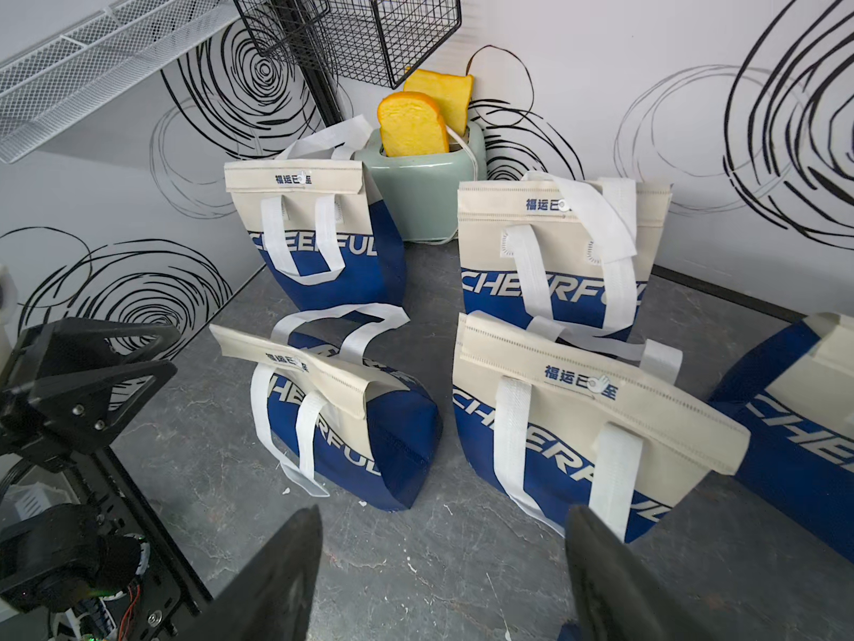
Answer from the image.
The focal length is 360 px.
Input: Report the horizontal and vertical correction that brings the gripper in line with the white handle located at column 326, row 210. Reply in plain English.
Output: 14.5 cm left and 0.4 cm up, roughly.
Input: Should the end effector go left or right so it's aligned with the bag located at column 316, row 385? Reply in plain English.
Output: Going by the photo, left.
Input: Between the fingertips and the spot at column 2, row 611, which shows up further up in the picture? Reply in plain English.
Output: The fingertips are further up in the picture.
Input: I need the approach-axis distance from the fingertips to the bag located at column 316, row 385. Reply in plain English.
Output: About 19.6 cm along the axis.
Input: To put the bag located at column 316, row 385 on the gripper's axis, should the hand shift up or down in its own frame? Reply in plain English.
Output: It's down.
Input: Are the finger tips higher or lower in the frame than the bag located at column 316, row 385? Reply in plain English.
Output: In the frame, the finger tips appear lower than the bag located at column 316, row 385.
